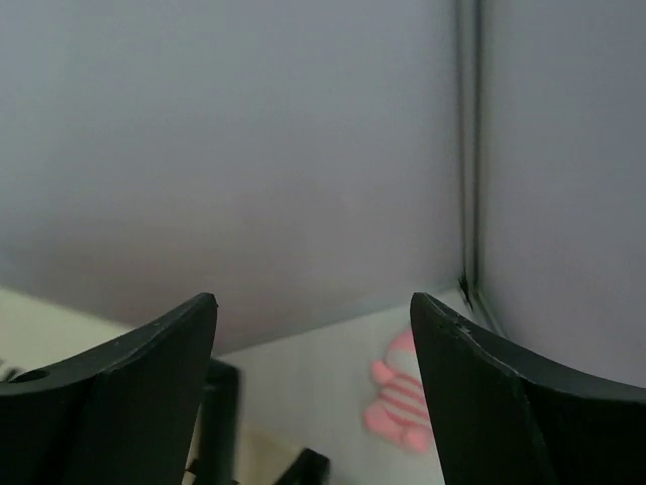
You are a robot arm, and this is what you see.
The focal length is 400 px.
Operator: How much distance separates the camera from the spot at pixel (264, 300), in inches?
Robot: approx. 27.0 in
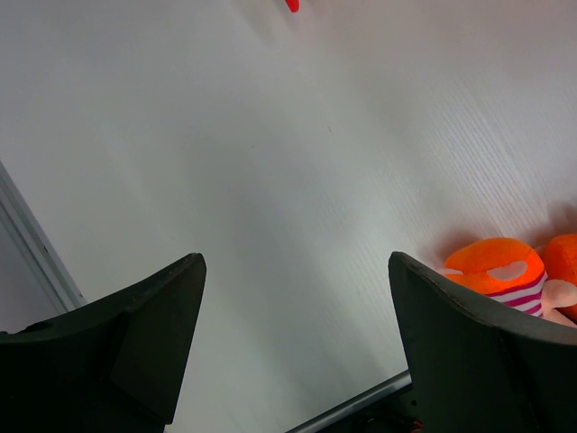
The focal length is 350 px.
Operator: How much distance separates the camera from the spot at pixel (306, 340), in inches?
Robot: approx. 15.7 in
